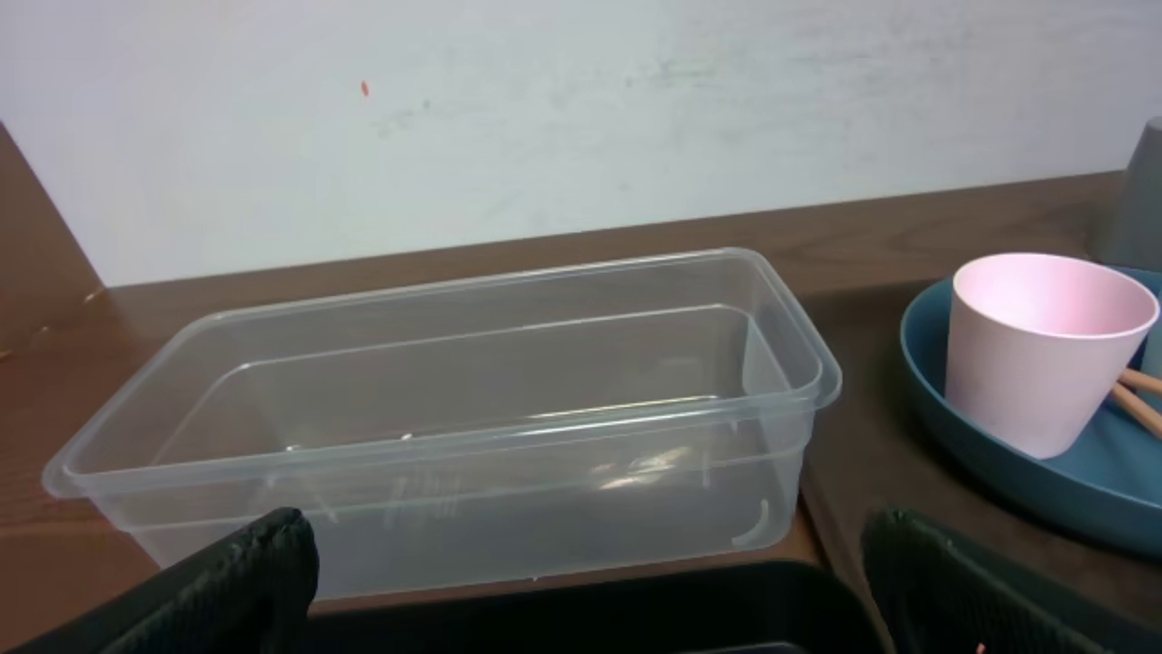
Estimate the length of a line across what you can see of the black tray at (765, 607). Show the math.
Real span ≈ 17.1 cm
Opposite edges: (394, 607), (861, 607)
Span in pixels = 861 - 394 = 467 px
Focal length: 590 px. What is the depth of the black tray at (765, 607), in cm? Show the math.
Distance = focal length * real span / span in pixels = 590 * 17.1 / 467 = 21.6 cm
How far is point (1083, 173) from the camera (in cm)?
57.9
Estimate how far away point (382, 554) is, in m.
0.26
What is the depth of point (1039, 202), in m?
0.54
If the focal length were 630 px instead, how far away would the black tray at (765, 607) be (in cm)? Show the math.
Distance = focal length * real span / span in pixels = 630 * 17.1 / 467 = 23.1 cm
